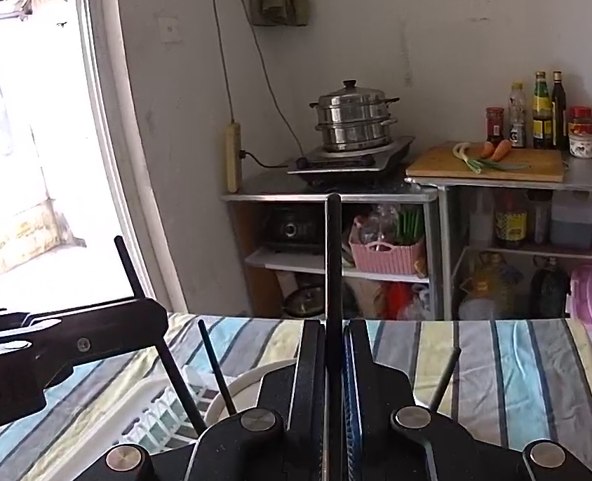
Input: Estimate the distance that separates the spot at pixel (398, 144) and the spot at pixel (511, 222). (Unit: m) Number only.
Output: 0.47
Input: what is distance of the spot at pixel (398, 144) to the camera
(Unit: m) Number only.
Output: 1.32
Input: Could you tell me how far apart the spot at pixel (317, 406) and the spot at pixel (377, 286) really are (m)? Number only.
Output: 1.53
Input: Between the spot at pixel (384, 291) and the spot at pixel (257, 188), what's the distance (m)? Number only.
Output: 0.60
Input: The spot at pixel (511, 222): more than 0.8 m from the lens or not?
Output: Yes.
